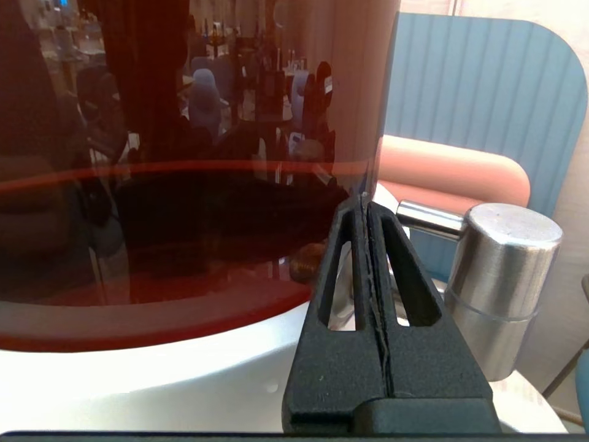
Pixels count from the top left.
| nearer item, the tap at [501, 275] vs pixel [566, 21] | the tap at [501, 275] |
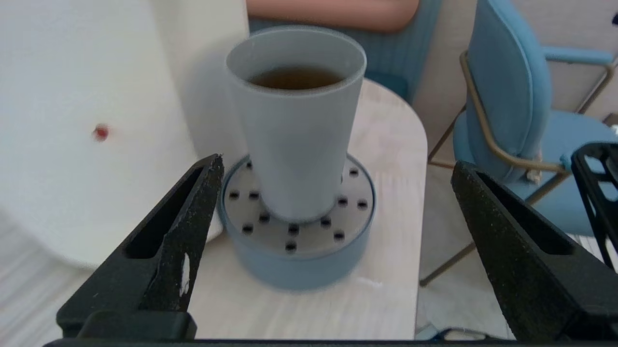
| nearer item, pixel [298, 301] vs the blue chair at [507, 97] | pixel [298, 301] |
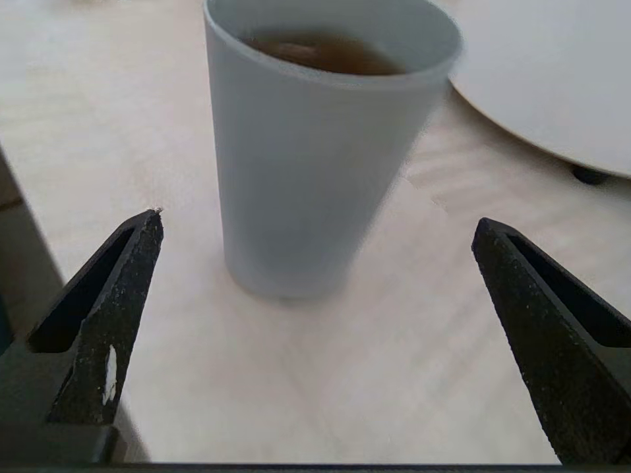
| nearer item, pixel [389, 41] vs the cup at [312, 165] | the cup at [312, 165] |
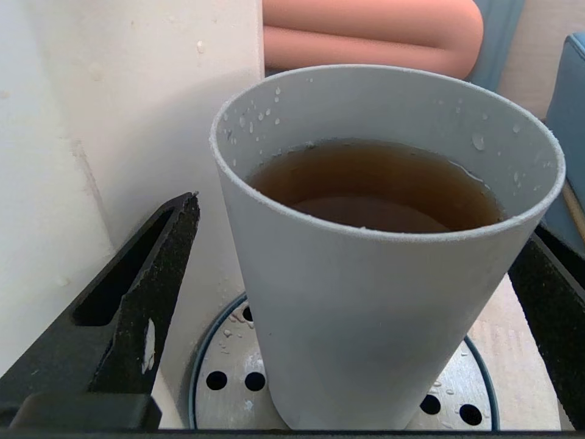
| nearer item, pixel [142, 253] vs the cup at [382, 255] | the cup at [382, 255] |
